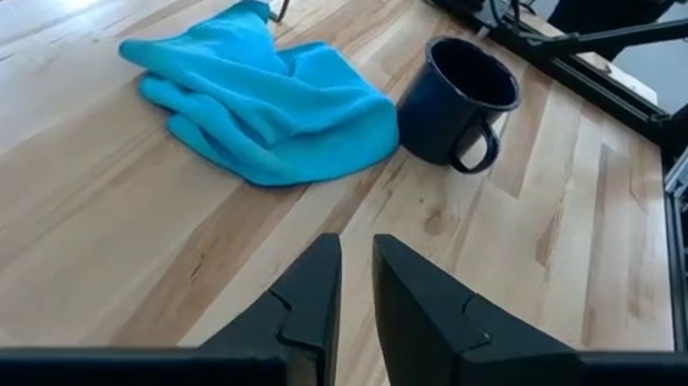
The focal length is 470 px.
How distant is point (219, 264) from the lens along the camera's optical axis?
0.32 m

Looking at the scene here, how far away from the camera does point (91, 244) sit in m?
0.29

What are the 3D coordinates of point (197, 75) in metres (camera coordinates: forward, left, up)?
(0.372, 0.120, 0.097)

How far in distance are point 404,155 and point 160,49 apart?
24.5cm

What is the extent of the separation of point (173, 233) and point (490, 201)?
12.09 inches

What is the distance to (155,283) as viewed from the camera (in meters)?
0.29

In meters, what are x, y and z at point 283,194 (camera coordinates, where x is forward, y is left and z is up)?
(0.378, 0.050, -0.001)

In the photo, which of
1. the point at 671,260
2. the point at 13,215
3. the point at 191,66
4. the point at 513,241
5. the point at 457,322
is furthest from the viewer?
the point at 671,260

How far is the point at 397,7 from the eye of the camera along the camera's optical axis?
652 mm

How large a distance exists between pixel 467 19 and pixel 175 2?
0.43 m

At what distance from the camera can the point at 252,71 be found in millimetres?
391

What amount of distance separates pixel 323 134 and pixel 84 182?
0.643 feet

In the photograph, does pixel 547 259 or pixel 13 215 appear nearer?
pixel 13 215

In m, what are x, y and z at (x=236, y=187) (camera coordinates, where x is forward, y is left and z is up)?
(0.363, 0.085, 0.005)

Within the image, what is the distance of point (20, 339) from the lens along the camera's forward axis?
0.25m

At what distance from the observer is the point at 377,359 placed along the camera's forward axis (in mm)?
326

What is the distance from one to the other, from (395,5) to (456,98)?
0.30 m

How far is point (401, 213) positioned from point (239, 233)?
14.9 centimetres

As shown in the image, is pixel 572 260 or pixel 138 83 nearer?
pixel 138 83

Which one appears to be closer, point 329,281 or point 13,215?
point 329,281

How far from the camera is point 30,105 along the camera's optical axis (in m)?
0.33

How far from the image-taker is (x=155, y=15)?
448 mm

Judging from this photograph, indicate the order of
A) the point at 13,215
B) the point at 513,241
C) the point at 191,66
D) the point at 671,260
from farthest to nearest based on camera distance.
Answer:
the point at 671,260 → the point at 513,241 → the point at 191,66 → the point at 13,215
